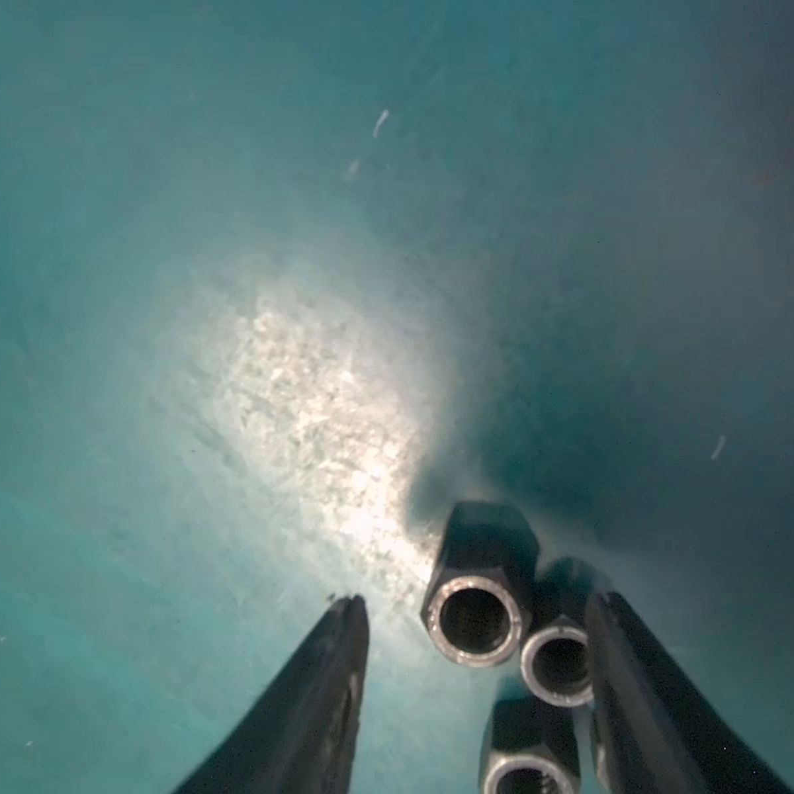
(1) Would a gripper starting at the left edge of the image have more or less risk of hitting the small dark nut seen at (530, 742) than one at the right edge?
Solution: Less.
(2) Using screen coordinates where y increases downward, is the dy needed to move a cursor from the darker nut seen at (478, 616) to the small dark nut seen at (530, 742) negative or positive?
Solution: Positive.
